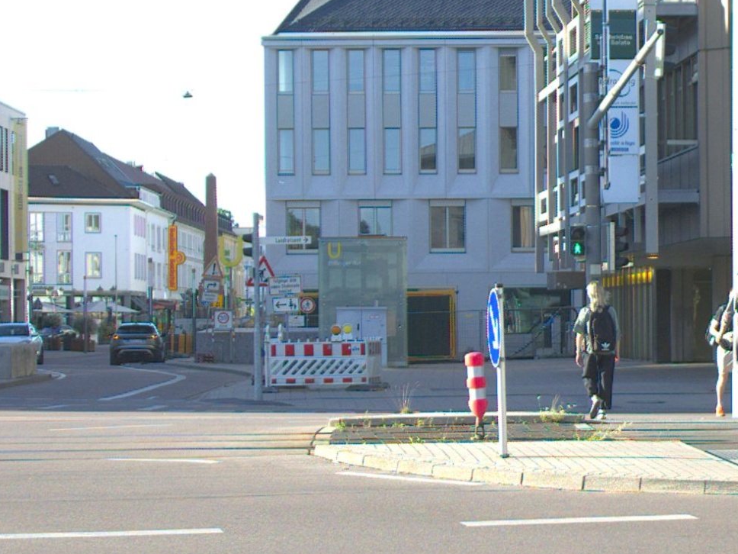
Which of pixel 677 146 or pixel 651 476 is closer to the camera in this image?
pixel 651 476

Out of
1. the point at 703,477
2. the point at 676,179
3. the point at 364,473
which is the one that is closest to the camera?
the point at 703,477

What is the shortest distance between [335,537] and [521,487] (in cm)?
344

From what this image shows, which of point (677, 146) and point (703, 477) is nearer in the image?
point (703, 477)

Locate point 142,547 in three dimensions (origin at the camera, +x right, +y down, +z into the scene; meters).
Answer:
(-1.30, 1.54, 14.99)

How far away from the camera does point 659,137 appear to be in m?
55.9

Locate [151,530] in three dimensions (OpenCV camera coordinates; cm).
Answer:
(-131, 152, 1585)

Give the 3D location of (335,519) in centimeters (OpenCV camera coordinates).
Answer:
(-21, 151, 1635)

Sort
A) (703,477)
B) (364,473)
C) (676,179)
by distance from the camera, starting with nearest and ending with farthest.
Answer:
(703,477)
(364,473)
(676,179)

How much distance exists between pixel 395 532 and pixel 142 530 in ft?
5.02

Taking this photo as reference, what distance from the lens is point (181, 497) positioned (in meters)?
18.1

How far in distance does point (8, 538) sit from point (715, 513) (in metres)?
4.50

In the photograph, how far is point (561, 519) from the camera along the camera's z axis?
642 inches

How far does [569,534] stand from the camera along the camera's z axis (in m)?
15.5

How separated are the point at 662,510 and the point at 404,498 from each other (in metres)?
1.84

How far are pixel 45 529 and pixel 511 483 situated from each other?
4.40 m

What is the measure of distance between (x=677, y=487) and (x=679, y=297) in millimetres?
60985

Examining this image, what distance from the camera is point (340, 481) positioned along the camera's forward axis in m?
19.1

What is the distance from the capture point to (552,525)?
15.9m

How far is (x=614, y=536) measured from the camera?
15.4 metres

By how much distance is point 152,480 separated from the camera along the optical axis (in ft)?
63.5

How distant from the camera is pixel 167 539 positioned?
50.6 ft

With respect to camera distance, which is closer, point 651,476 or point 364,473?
point 651,476
